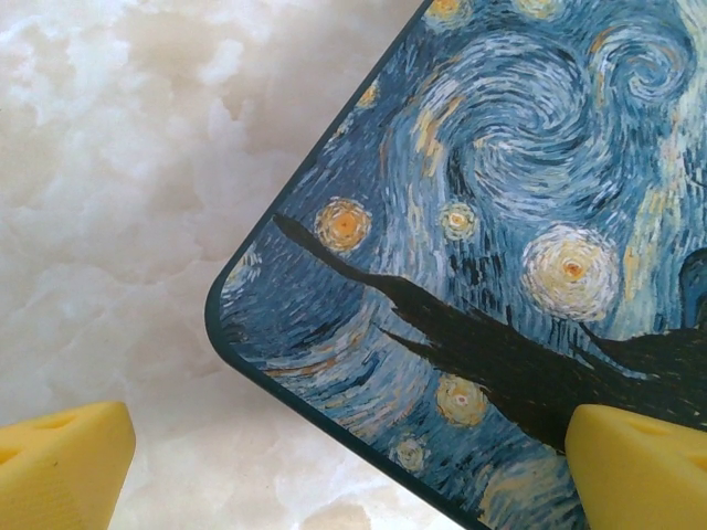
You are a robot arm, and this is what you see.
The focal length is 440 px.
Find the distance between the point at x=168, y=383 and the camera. About 0.165 m.
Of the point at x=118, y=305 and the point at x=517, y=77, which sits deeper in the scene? The point at x=118, y=305.
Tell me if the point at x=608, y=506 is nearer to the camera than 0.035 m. Nope.
